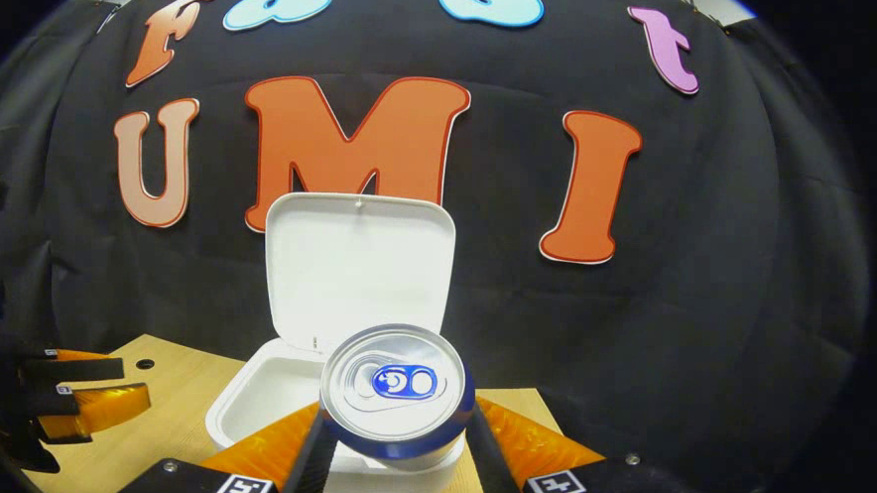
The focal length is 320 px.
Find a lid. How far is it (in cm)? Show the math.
Pixel: (359, 247)
Opposite edges: (267, 272), (450, 272)
Size in the image = 450 − 267 = 183 px
Physical size ≈ 18.8 cm
Distance = focal length × physical size / size in the image = 320 × 18.8 / 183 = 32.9 cm
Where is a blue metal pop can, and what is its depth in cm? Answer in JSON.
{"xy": [399, 401], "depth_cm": 11.1}
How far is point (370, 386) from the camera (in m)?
0.115
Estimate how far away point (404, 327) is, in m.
0.126
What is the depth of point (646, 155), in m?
0.376
